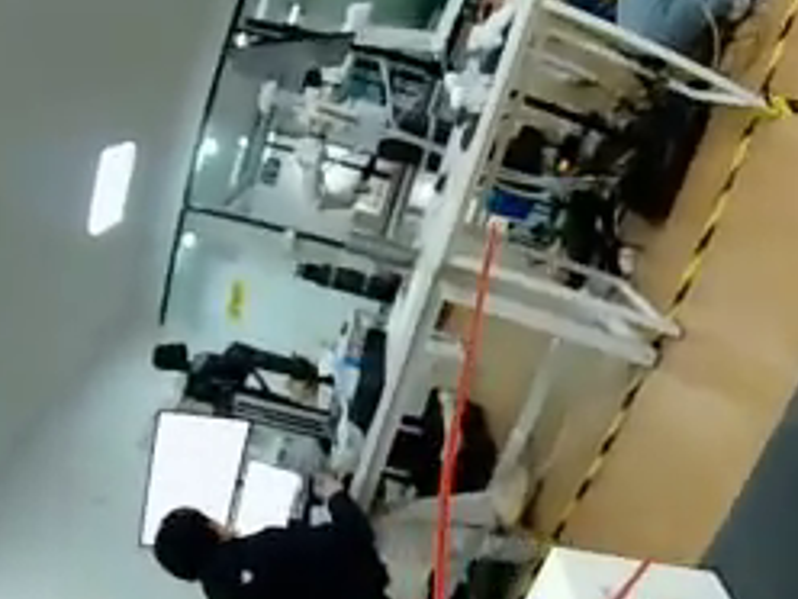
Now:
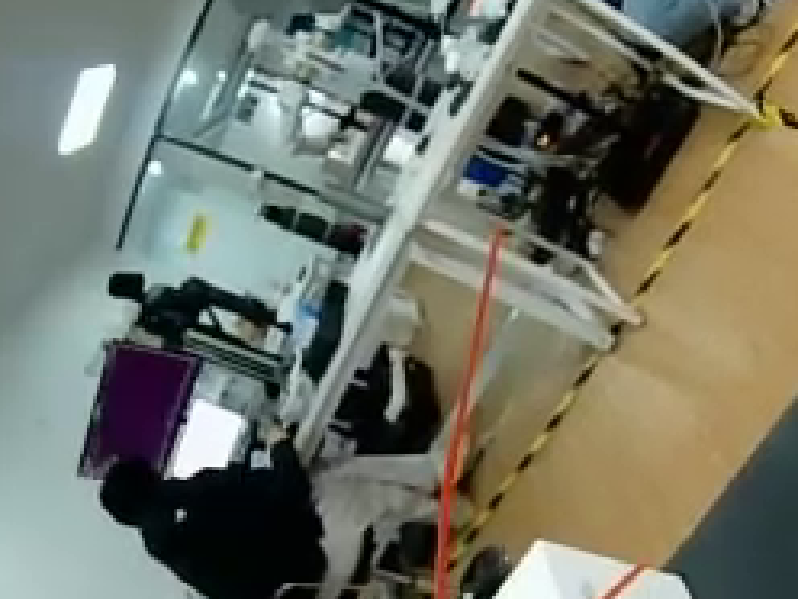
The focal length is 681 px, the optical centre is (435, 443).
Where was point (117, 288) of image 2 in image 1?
[162, 360]
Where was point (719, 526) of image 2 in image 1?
[747, 513]
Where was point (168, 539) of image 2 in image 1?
[231, 597]
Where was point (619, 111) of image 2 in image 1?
[632, 125]
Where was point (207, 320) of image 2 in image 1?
[254, 383]
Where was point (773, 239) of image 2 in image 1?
out of view
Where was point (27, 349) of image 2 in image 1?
[80, 428]
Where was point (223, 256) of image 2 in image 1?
[265, 319]
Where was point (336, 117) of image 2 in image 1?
[356, 168]
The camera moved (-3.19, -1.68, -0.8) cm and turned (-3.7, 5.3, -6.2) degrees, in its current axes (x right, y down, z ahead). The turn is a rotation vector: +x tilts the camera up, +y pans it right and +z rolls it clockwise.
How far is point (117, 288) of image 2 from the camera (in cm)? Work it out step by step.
Same point in image 1: (162, 360)
Lens distortion: too large to triangulate
Depth by eye ≈ 318.4 cm
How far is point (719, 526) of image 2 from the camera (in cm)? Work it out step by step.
Same point in image 1: (747, 513)
Lens distortion: too large to triangulate
Depth by eye ≈ 38.2 cm
